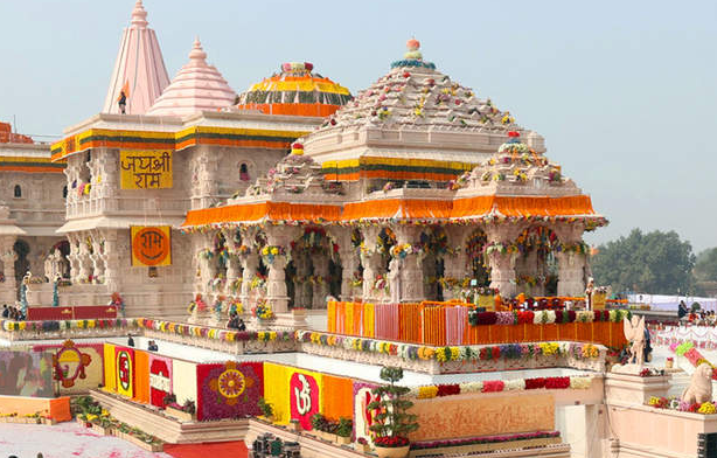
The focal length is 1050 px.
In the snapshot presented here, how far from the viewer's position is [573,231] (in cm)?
3309

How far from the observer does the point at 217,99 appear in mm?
51855

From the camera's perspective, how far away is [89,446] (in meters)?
28.7

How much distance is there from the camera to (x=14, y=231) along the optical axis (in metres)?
53.4

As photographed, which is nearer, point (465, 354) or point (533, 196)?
point (465, 354)

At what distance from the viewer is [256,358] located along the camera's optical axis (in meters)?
30.7

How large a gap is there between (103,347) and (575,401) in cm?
1893

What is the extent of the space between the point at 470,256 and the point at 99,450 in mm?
14447

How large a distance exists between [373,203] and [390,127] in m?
5.33

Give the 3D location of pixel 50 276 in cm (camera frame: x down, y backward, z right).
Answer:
(242, -5350, -1575)

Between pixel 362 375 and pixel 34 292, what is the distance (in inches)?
811

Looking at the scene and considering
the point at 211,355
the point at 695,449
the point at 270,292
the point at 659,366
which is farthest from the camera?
the point at 270,292

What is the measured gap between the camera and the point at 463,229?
117 ft

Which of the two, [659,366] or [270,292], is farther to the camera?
[270,292]

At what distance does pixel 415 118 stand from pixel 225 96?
14.6m

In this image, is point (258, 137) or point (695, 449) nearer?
point (695, 449)

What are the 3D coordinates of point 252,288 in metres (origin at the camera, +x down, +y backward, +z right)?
(2.24, -39.74, -4.00)

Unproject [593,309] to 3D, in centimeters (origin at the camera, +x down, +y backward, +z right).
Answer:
(215, -2830, 631)

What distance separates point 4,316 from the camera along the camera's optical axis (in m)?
40.7

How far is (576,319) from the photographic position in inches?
1086

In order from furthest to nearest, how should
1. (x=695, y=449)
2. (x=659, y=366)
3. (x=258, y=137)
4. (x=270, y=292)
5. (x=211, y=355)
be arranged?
(x=258, y=137) → (x=270, y=292) → (x=211, y=355) → (x=659, y=366) → (x=695, y=449)

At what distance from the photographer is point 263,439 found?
83.6 feet

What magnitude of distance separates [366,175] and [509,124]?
8.27m
